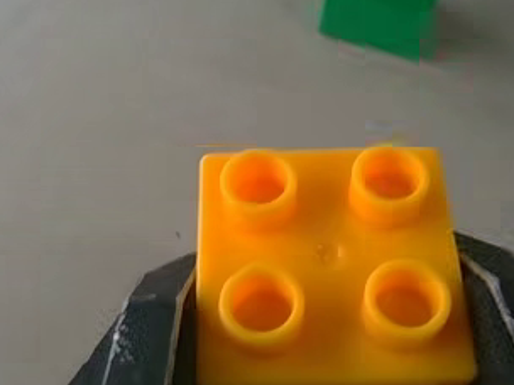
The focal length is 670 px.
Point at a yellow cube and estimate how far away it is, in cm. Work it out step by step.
Location: (328, 291)
Edge pixels: (196, 301), (464, 295)
Span in pixels = √((464 − 196)² + (301 − 295)²) = 268 px
Actual span ≈ 3.3 cm
Distance = focal length × actual span ÷ span in pixels = 670 × 3.3 ÷ 268 = 8.2 cm
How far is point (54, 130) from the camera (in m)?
0.180
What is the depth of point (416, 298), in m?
0.082
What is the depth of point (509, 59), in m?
0.199
